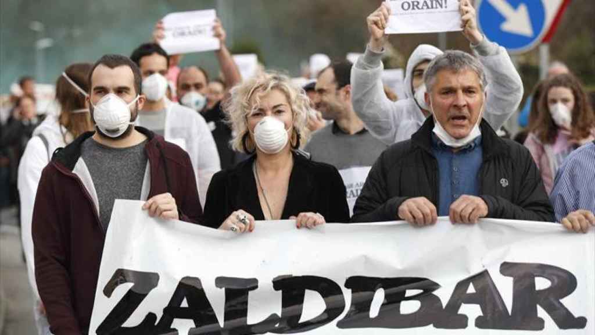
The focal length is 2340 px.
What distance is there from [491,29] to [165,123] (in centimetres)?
530

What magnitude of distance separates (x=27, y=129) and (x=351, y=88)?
21.1 metres

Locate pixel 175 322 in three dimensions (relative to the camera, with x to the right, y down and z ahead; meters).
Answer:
(-0.52, 0.67, 10.07)

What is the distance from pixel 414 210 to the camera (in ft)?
31.7

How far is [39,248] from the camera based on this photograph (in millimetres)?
9992

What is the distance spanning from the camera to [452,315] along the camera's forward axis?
984cm

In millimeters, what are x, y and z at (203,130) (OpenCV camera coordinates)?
(-571, -223, 14133)

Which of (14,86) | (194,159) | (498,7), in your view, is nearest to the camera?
(194,159)

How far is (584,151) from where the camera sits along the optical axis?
426 inches

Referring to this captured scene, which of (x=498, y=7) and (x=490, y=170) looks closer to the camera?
(x=490, y=170)

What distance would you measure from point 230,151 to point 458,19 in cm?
610

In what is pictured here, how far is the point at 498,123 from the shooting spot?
11969 millimetres

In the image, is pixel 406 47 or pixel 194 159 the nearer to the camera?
pixel 194 159

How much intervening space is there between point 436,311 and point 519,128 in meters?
13.4

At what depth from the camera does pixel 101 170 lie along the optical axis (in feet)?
33.5

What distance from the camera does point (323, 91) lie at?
14844 mm

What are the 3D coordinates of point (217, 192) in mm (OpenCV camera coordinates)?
(-367, 114, 10750)

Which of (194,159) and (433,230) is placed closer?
(433,230)

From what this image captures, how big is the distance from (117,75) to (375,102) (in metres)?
2.09

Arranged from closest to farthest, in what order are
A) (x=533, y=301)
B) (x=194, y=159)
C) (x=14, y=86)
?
(x=533, y=301) → (x=194, y=159) → (x=14, y=86)

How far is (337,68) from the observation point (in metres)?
15.0

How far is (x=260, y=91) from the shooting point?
36.0 ft

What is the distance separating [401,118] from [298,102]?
2.33 m
